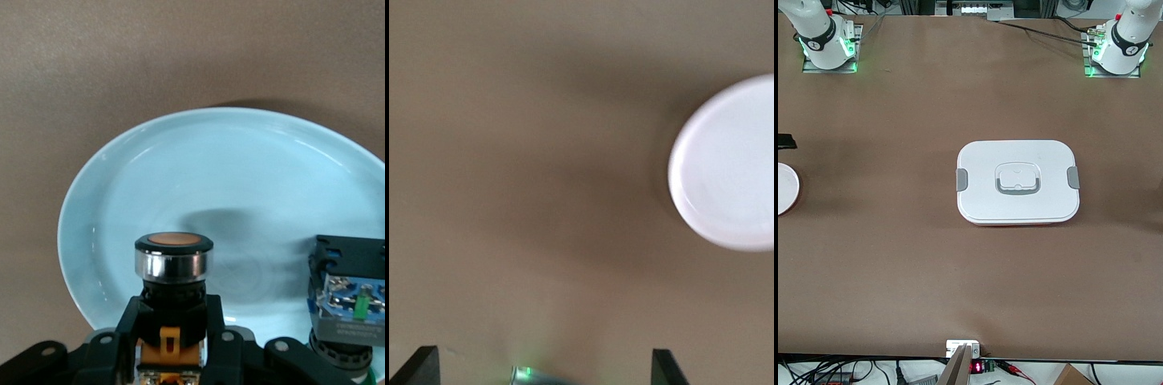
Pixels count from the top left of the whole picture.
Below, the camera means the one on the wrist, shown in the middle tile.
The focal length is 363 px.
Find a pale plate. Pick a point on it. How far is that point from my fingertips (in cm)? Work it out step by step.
Where the fingertips would meet: at (548, 357), depth ≈ 16.4 cm
Pale plate: at (771, 159), depth ≈ 37.4 cm
Ahead = object depth − fingertip depth = 37.4 − 16.4 = 21.0 cm
Right of the fingertips ≈ 21.8 cm
Down from the fingertips ≈ -12.9 cm
Total distance = √(ahead² + right² + down²) = √(21.0² + 21.8² + (-12.9)²) = 32.9 cm
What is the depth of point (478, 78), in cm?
38.5
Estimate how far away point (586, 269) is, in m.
0.492
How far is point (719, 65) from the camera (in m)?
0.340
